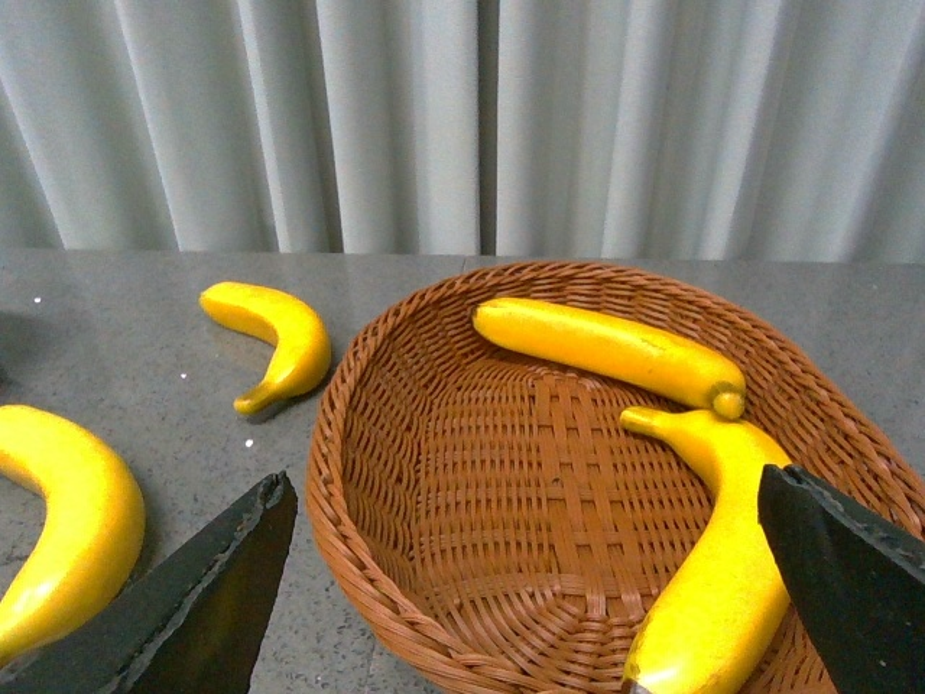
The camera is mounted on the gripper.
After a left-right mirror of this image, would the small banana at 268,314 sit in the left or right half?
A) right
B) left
A
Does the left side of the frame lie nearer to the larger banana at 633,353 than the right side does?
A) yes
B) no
B
